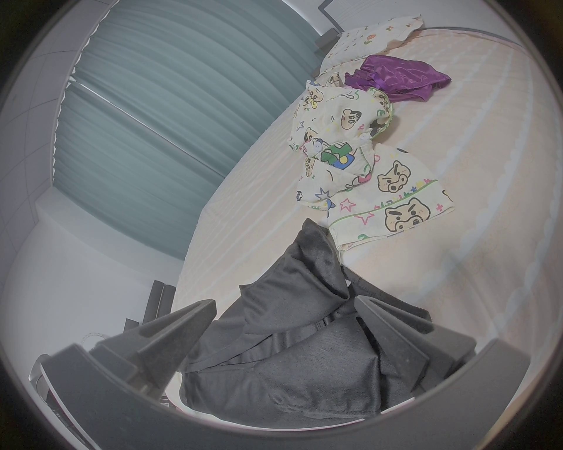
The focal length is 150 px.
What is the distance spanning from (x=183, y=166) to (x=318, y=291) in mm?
1723

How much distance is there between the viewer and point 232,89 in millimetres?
1010

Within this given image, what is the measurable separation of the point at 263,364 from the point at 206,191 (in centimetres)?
173.3

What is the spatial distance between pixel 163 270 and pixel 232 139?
2048mm

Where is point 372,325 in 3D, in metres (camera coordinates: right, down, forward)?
(0.050, 0.054, 0.066)

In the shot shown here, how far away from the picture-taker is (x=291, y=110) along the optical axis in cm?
79.1

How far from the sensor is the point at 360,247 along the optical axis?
169 mm

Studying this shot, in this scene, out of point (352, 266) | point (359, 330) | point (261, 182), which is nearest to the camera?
point (359, 330)

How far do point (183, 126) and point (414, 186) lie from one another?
1.686m

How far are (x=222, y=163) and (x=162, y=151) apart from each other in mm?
652

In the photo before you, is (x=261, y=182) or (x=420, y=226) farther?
(x=261, y=182)

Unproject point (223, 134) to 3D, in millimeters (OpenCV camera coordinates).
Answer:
(-543, -858, 1255)

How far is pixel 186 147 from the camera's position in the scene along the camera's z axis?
1.239m

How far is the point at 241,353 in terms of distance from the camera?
201 mm

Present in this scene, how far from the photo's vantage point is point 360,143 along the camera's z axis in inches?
7.52

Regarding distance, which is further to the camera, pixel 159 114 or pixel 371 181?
pixel 159 114

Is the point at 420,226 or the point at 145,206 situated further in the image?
the point at 145,206

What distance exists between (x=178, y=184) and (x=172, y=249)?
1.111 metres

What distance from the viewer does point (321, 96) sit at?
0.259 m

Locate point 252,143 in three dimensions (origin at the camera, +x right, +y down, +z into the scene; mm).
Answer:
(-275, -798, 1365)

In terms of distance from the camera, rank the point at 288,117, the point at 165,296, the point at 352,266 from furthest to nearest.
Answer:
the point at 165,296
the point at 288,117
the point at 352,266

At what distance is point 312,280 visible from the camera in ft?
0.557

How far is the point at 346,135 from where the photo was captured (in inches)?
7.72
